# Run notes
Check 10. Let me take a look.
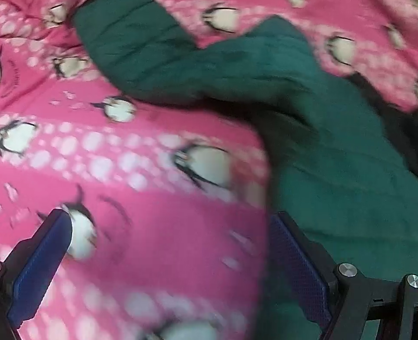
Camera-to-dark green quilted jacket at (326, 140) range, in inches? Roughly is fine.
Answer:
roughly 10 inches
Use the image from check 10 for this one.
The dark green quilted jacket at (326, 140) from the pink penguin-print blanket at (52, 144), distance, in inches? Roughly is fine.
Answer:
roughly 10 inches
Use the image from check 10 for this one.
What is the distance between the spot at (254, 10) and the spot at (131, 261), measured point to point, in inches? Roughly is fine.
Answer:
roughly 14 inches
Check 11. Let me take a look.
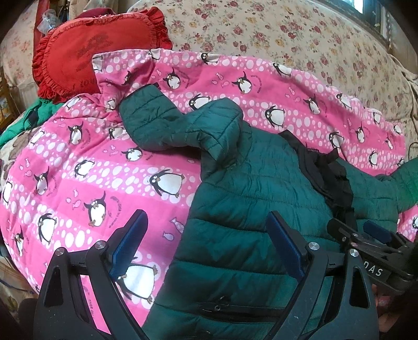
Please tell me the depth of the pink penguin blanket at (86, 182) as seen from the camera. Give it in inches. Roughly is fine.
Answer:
roughly 9 inches
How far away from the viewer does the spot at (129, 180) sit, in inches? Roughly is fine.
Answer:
roughly 9 inches
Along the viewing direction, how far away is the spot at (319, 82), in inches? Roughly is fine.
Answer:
roughly 11 inches
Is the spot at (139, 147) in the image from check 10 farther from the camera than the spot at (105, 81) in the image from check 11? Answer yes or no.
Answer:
no
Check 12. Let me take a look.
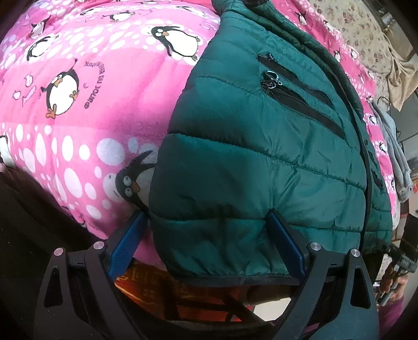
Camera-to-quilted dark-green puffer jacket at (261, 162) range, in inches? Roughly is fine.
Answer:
roughly 4 inches
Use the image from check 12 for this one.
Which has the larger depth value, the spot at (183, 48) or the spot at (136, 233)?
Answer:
the spot at (183, 48)
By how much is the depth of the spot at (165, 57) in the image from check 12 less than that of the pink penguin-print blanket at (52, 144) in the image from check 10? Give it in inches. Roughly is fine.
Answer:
5 inches
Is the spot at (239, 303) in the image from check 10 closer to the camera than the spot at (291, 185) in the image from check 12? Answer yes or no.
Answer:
no
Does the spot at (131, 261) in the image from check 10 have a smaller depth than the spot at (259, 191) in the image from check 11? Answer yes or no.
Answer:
yes
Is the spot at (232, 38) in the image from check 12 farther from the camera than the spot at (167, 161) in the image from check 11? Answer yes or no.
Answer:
no
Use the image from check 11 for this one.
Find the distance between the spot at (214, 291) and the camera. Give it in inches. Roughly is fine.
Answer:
roughly 5 inches
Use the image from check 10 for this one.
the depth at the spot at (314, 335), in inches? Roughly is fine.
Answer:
roughly 5 inches
